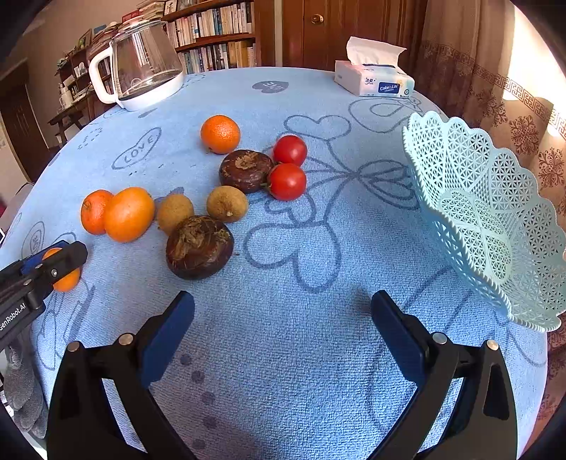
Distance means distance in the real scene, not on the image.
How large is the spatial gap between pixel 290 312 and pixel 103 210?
16.1cm

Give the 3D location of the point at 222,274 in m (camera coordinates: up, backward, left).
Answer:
(-0.025, -0.126, 0.036)

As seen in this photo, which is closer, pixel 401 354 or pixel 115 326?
pixel 401 354

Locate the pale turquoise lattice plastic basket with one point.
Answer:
(495, 226)

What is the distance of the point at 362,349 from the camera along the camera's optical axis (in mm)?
98

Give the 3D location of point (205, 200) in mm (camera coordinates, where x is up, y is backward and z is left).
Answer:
(25, -162, 59)

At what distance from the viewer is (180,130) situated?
0.754 feet

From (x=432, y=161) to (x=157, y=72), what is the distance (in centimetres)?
46.6

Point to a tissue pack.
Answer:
(375, 80)

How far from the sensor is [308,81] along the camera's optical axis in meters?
0.33

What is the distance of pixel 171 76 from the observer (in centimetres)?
30.8

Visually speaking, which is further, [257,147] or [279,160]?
[257,147]

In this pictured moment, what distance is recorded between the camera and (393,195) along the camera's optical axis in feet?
0.53

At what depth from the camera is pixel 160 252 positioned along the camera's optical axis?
0.443 ft

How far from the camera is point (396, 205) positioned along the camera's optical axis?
6.09 inches

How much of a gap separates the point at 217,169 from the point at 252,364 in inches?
6.19

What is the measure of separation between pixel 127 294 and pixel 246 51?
4.222 feet

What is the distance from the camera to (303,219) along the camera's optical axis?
148mm

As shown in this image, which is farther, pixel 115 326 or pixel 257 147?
pixel 257 147
